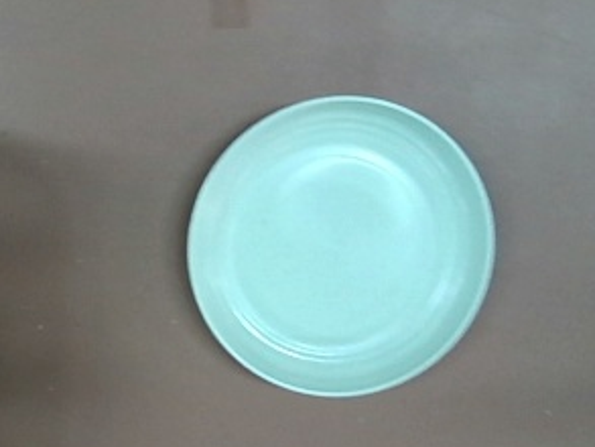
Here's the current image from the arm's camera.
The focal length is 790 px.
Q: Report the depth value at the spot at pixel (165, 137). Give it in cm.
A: 52.3 centimetres
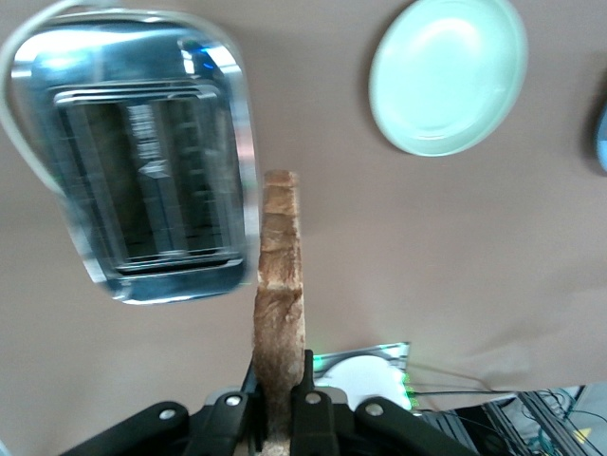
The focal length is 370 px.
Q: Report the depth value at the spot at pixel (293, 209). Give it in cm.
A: 16.5 centimetres
